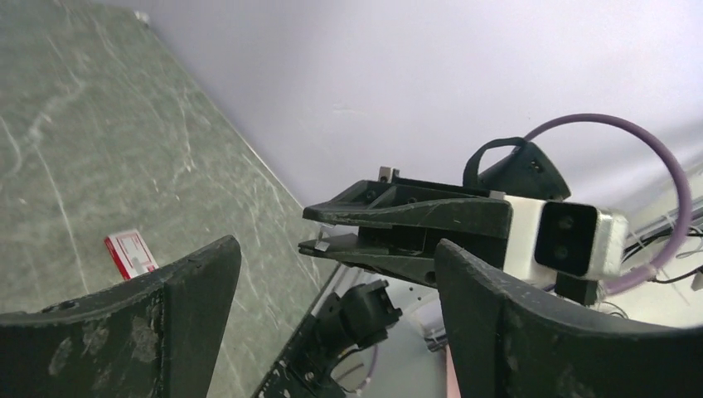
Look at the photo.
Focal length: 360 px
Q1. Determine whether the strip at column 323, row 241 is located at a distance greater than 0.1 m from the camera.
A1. Yes

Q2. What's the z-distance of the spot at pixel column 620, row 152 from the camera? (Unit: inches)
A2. 27.0 in

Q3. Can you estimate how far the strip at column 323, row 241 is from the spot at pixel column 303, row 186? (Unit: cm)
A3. 66.2 cm

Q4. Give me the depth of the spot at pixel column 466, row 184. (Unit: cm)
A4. 31.1 cm

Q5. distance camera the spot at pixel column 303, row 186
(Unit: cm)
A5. 84.9 cm

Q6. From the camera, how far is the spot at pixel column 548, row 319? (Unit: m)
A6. 0.068 m

